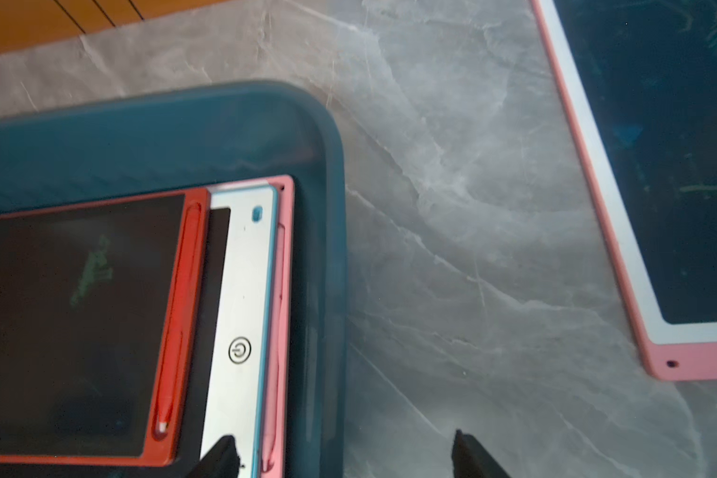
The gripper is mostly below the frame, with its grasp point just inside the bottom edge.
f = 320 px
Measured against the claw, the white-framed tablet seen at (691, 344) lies right.
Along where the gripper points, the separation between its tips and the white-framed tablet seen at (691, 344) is 2.4 in.
